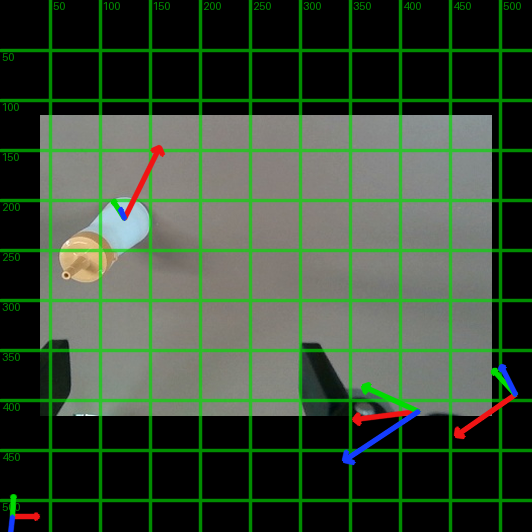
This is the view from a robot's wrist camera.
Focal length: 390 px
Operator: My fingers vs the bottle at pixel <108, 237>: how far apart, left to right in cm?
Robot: Left: 10.5 cm.
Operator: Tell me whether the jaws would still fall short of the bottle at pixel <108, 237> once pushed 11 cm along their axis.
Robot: Yep.
